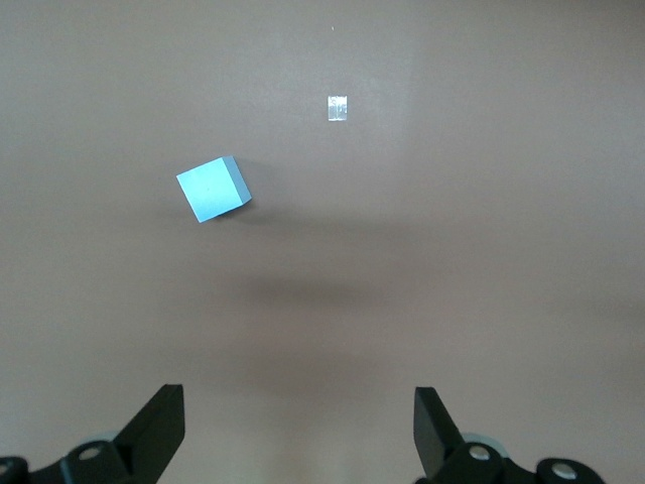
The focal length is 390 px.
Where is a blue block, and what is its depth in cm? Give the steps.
Position in the image: (214, 190)
Edge pixels: (187, 200), (242, 176)
Size in pixels = √((242 − 187)² + (200 − 176)²) = 60 px
Physical size ≈ 7.3 cm
Distance = focal length × physical size / size in pixels = 390 × 7.3 / 60 = 47.5 cm
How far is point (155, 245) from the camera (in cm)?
54.1
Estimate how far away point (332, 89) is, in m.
0.493
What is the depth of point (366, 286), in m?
0.564
